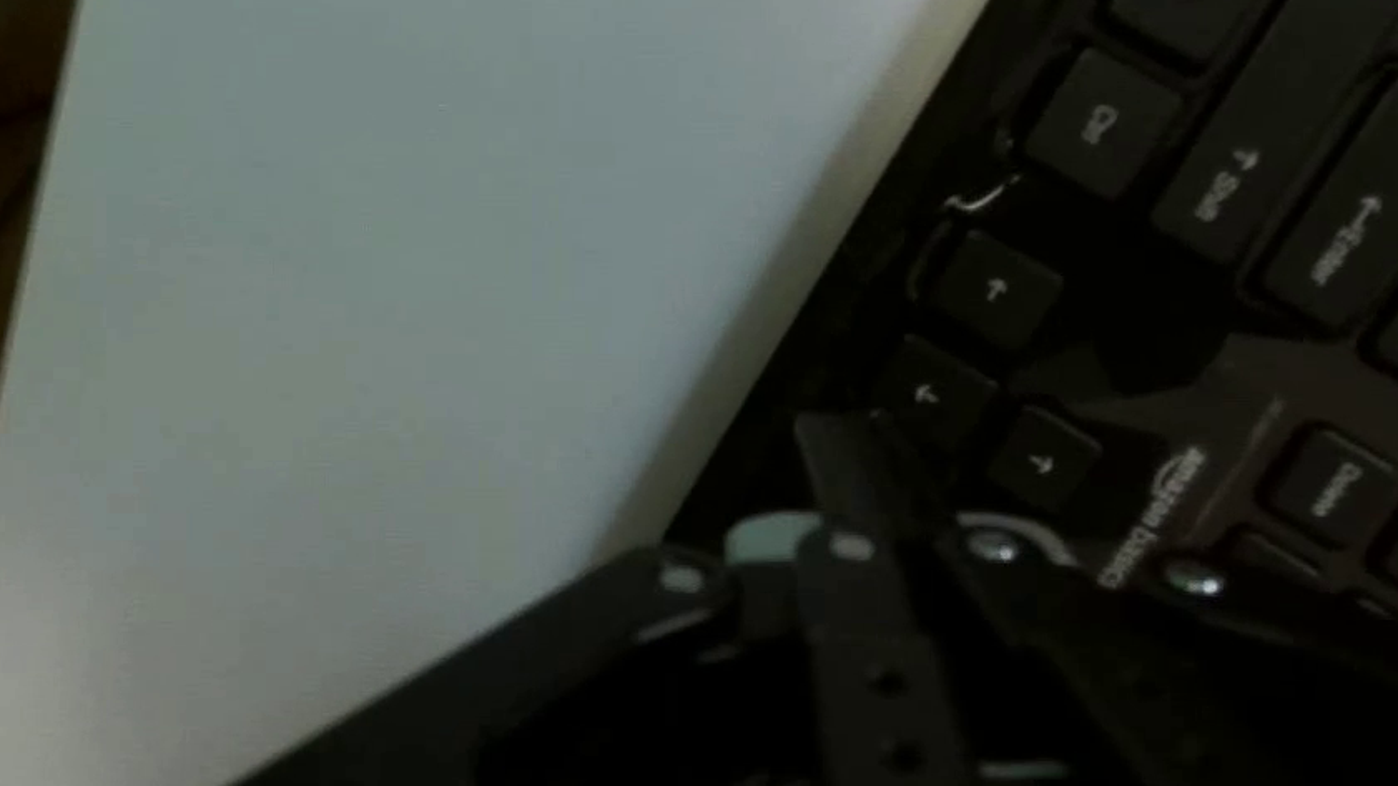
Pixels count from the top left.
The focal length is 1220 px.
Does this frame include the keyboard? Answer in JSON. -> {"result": true}
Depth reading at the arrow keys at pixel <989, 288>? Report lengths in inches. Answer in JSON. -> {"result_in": 7.5}
